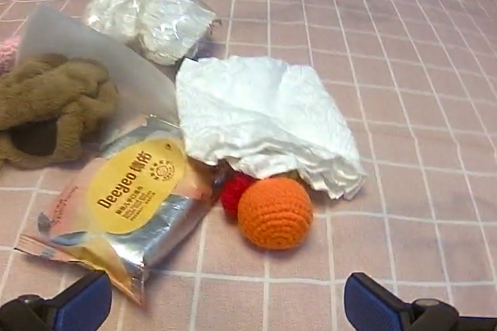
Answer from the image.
Would pulling the brown plush toy at (26, 111) to the right bring it closer to the centre of the photo?
=> Yes.
Which sideways nudge to the brown plush toy at (26, 111) is the risky one with the orange knitted ball at (274, 212) nearby, left or right from the camera's view?
=> Right.
